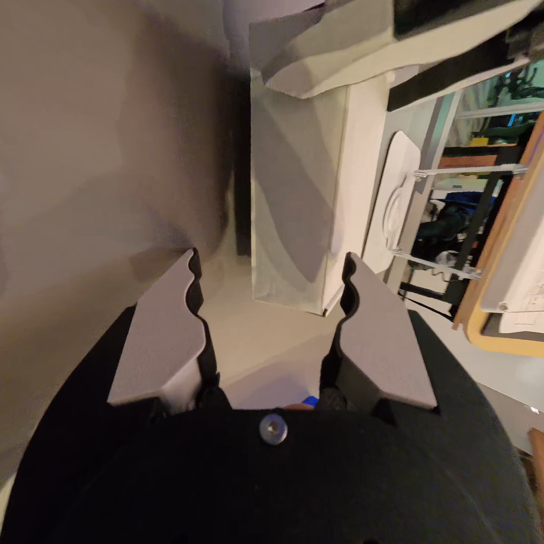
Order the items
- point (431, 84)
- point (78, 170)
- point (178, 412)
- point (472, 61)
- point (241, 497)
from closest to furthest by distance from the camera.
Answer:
1. point (241, 497)
2. point (178, 412)
3. point (78, 170)
4. point (472, 61)
5. point (431, 84)

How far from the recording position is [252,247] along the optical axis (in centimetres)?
14.7

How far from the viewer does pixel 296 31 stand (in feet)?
0.335

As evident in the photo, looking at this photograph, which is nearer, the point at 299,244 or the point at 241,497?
the point at 241,497

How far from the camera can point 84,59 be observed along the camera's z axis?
9.1cm

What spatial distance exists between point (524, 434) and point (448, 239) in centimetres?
453.2

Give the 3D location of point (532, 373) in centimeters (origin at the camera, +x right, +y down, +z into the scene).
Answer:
(391.1, 152.5, 342.7)

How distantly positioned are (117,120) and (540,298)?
1.571 feet

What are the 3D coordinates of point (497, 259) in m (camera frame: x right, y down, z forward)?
(0.286, -0.016, 0.290)

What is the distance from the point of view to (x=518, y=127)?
351.3 centimetres

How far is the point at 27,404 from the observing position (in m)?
0.109

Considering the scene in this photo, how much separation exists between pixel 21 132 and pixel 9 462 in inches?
5.92

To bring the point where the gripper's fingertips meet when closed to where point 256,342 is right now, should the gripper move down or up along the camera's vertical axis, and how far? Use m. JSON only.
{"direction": "down", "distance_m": 0.086}

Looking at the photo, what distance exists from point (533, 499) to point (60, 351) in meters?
6.362

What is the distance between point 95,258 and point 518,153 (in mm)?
1854

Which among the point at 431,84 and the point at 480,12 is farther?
the point at 431,84

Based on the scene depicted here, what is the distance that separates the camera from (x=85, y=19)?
89 millimetres

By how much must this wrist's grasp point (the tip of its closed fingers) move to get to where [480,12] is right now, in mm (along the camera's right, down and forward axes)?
(61, -62, -85)

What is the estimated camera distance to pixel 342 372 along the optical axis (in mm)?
71

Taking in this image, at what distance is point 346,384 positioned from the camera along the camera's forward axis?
71mm

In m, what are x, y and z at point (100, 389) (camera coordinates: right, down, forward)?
(-0.045, 0.031, 0.060)

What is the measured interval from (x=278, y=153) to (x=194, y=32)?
0.072 meters

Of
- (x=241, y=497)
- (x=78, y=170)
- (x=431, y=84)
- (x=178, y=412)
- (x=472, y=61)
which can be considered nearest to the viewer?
(x=241, y=497)

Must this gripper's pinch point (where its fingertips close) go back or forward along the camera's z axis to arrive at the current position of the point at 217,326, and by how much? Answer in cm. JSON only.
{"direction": "forward", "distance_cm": 3.3}

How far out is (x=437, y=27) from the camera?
0.235 feet

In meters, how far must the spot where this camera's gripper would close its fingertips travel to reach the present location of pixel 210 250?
0.044

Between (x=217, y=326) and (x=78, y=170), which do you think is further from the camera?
(x=217, y=326)
